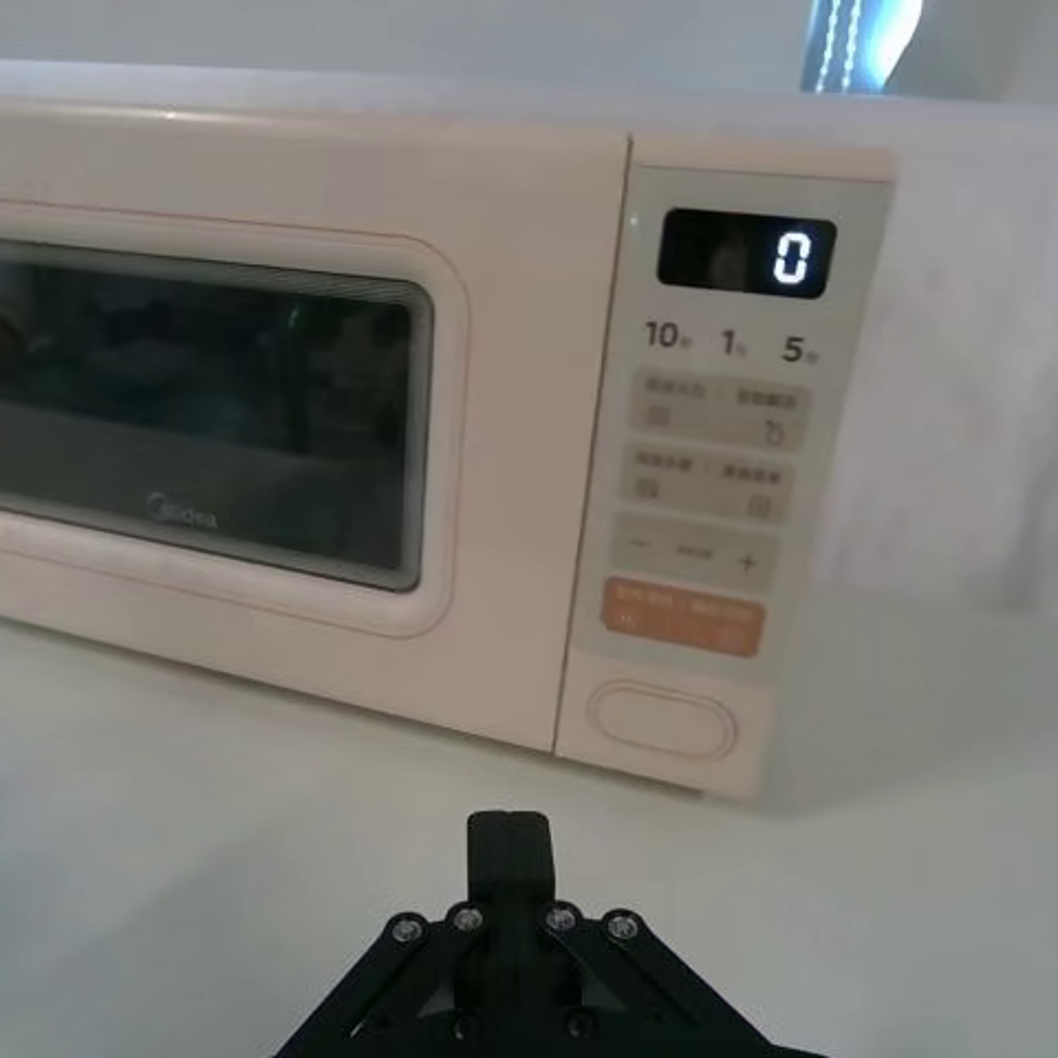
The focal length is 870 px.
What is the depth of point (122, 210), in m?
0.326
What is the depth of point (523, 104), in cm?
57.9
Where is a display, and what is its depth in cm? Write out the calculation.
Pixel: (713, 252)
Edges: (662, 244), (828, 261)
Apparent size = sqrt((828 - 662)^2 + (261 - 244)^2) = 167 px
Physical size ≈ 5.1 cm
Depth = focal length * physical size / apparent size = 870 * 5.1 / 167 = 26.6 cm
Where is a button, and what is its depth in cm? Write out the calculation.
Pixel: (649, 717)
Edges: (589, 705), (736, 736)
Apparent size = sqrt((736 - 589)^2 + (736 - 705)^2) = 150 px
Physical size ≈ 5.7 cm
Depth = focal length * physical size / apparent size = 870 * 5.7 / 150 = 33.1 cm
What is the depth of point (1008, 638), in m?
0.515
